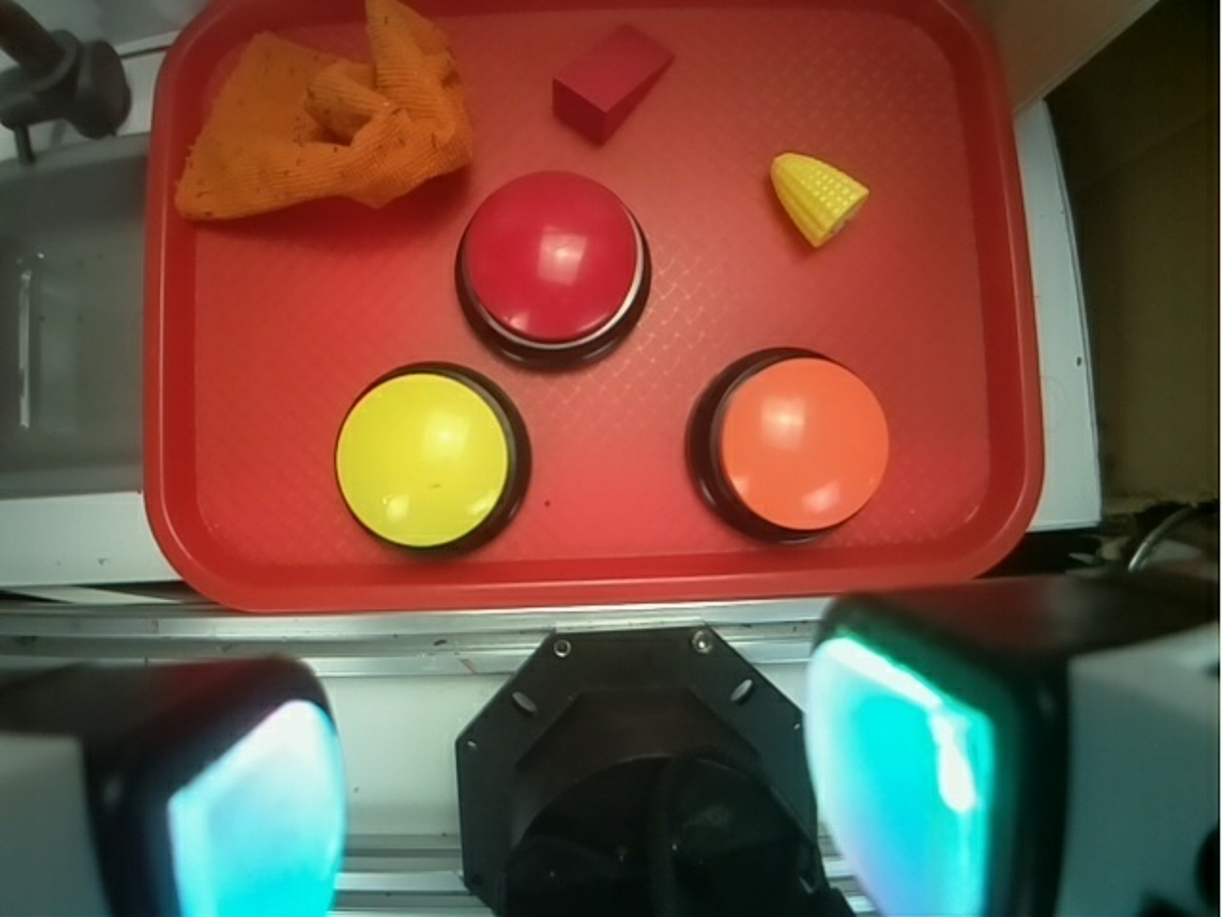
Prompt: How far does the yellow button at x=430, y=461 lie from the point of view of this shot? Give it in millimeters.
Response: 246 millimeters

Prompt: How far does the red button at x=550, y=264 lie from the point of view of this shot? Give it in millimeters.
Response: 249 millimeters

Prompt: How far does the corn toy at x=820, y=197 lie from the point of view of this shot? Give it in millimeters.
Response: 263 millimeters

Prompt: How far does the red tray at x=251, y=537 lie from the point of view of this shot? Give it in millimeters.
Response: 278 millimeters

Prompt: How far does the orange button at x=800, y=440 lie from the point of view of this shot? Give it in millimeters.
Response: 251 millimeters

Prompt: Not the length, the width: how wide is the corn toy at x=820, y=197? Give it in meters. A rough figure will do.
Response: 0.03 meters

